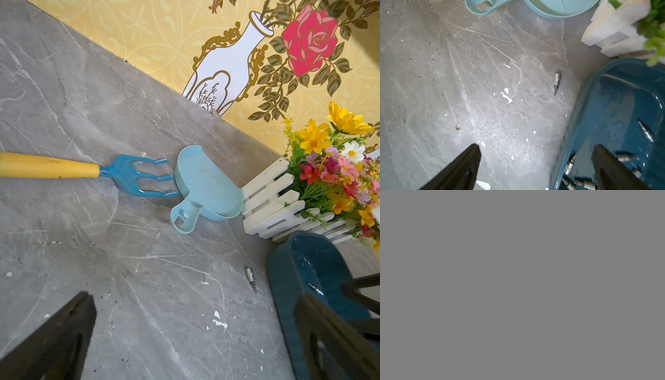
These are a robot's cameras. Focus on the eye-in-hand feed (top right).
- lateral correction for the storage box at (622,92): right
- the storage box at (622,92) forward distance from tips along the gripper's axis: 115 mm
